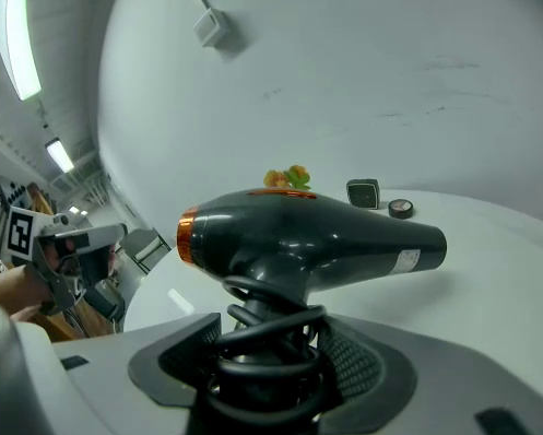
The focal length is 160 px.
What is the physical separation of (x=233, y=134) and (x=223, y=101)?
0.112 meters

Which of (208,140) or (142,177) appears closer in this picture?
(208,140)

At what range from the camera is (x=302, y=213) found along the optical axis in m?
0.104

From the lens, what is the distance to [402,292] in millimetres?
158

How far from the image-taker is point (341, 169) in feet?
1.336

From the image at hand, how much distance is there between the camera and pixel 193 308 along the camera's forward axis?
9.84 inches

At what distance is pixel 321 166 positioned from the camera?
1.415ft

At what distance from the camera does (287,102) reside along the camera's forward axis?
0.371 metres

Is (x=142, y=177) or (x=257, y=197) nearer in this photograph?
(x=257, y=197)

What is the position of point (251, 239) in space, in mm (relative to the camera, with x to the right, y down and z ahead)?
(-12, 14, 101)

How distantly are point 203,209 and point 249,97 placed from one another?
0.442 m

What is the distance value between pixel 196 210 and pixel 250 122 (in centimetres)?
44.2

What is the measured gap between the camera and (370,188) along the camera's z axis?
301 millimetres

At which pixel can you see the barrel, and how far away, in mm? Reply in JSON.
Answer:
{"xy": [313, 240], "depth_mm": 100}

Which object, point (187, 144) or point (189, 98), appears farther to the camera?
point (187, 144)

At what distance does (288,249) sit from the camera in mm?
100

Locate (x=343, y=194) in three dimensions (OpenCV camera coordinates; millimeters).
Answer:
(191, -64, 420)

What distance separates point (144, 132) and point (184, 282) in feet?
3.217
